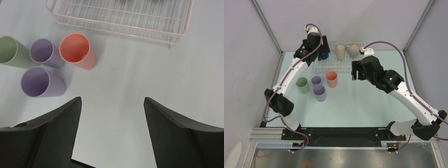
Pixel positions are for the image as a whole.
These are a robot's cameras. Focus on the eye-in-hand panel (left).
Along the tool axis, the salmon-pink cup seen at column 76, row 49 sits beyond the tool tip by 27.5 cm.
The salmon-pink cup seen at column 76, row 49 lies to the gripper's left.
